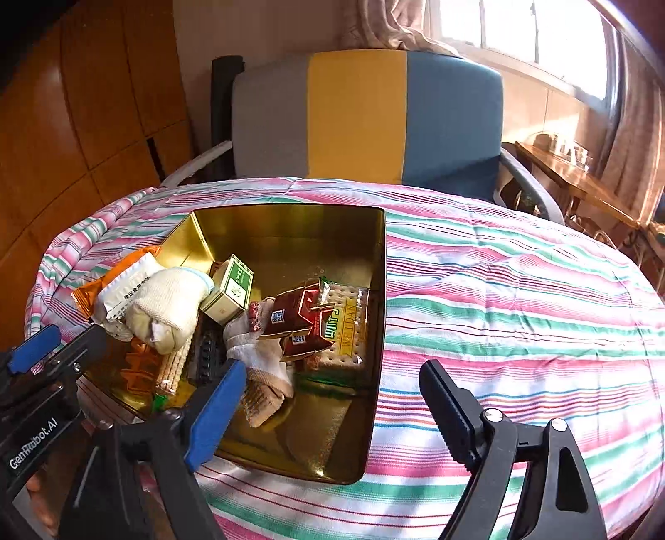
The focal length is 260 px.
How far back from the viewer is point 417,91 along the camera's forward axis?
0.662 m

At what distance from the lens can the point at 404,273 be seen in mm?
290

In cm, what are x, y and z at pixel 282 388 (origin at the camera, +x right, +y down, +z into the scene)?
(-3.4, 6.7, 16.6)

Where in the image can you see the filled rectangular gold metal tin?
(375, 332)

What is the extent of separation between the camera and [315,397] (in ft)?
0.639

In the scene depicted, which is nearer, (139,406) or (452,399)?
(452,399)

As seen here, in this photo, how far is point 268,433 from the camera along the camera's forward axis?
175mm

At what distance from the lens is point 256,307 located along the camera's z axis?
191 millimetres

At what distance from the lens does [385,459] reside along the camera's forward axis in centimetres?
15.4

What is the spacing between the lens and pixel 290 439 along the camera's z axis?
171 millimetres

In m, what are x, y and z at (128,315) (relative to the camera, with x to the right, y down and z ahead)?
(-0.157, 0.018, 0.151)

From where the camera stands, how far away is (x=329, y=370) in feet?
0.616

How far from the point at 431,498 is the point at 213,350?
203 millimetres

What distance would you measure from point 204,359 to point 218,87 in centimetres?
131.0

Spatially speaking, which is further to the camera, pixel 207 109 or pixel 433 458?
pixel 207 109

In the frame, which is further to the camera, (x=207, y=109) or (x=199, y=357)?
(x=207, y=109)

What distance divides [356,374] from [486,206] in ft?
1.299

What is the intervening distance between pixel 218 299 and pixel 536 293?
0.361 m
